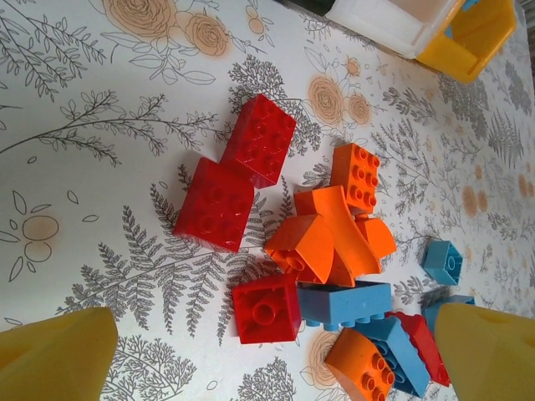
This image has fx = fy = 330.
Which side of the image, right or left, is farther from the yellow bin seen at (481, 28)? -> Left
If y coordinates were measured upward from the bottom edge of the photo, which of the blue brick seen at (331, 305) or the red lego seen at (259, 144) would have the larger y? -> The red lego
Would the yellow bin seen at (481, 28) be cut away before the middle if you cropped the photo bit by bit from its left side? -> No
